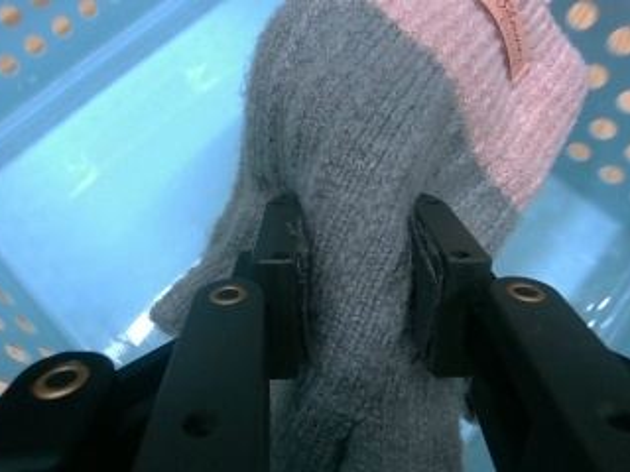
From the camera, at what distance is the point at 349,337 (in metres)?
0.09

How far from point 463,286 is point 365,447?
42 millimetres

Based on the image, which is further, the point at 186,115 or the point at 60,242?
the point at 186,115

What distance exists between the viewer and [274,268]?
0.260 feet

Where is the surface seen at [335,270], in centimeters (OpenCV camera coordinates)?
(0.4, 0.7, 9.2)

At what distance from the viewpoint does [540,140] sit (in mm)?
114

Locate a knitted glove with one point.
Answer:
(400, 148)

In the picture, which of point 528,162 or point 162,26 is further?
point 162,26

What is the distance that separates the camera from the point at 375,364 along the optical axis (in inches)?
3.53

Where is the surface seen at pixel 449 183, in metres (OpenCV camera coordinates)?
(0.035, -0.013, 0.109)

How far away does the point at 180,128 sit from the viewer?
0.688ft

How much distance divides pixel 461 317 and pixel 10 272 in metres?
0.19

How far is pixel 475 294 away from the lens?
7.8 centimetres

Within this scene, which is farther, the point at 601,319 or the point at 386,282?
the point at 601,319

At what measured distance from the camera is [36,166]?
0.668 feet

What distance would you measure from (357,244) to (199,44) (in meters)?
0.19

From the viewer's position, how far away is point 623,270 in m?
0.18
